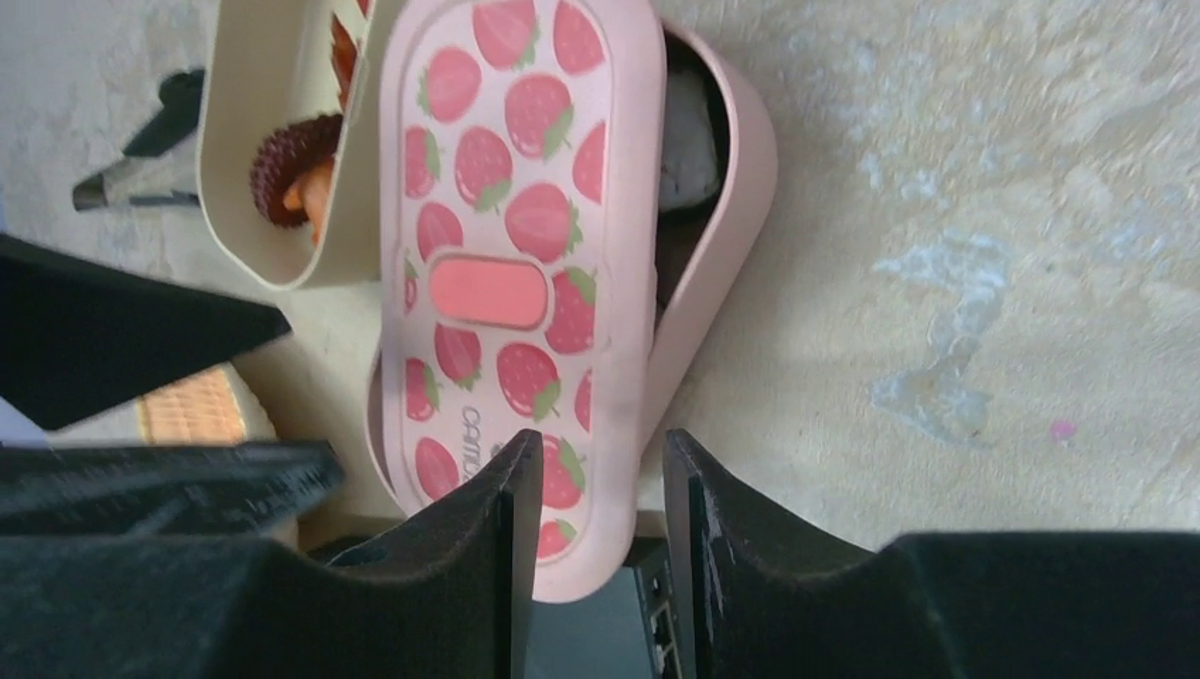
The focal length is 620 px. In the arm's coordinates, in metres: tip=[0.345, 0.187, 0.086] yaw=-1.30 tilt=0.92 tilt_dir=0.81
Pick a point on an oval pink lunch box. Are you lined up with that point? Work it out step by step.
Oval pink lunch box: at (535, 343)
Where the gripper would land if lowered straight down: (647, 441)
Offset right in the image ≈ -0.032 m
Offset up in the image ≈ 0.026 m
Image right, in the arm's axes = (cos(yaw), sin(yaw)) = (cos(-1.30), sin(-1.30)) = (0.267, -0.964)
Image up, in the arm's axes = (-sin(yaw), cos(yaw)) = (0.964, 0.267)
Move = offset right * image right + offset up * image up = -0.032 * (0.267, -0.964) + 0.026 * (0.964, 0.267) = (0.017, 0.038) m
Goal = tip + move = (0.345, 0.187) + (0.017, 0.038) = (0.362, 0.225) m
Distance to move = sqrt(0.017^2 + 0.038^2) = 0.042 m
Lined up (within 0.02 m)? 0.042 >= 0.02, so no
